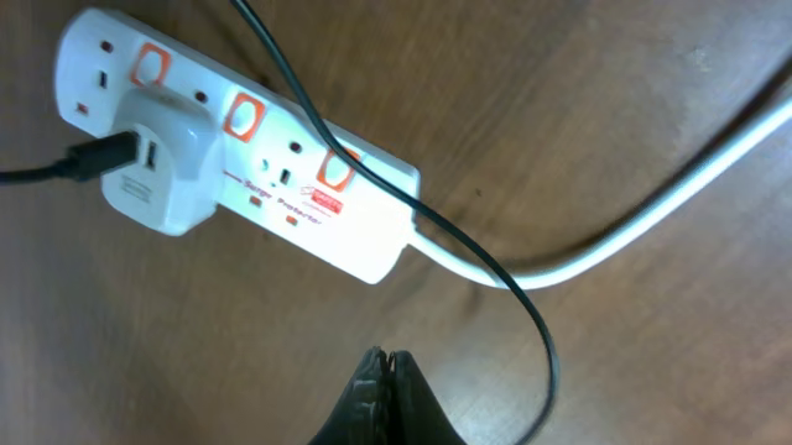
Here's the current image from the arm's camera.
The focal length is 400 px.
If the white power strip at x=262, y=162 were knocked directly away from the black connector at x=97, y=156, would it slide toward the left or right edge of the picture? right
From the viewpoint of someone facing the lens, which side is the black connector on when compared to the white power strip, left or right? right
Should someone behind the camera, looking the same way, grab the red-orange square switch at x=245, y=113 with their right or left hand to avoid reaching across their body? left
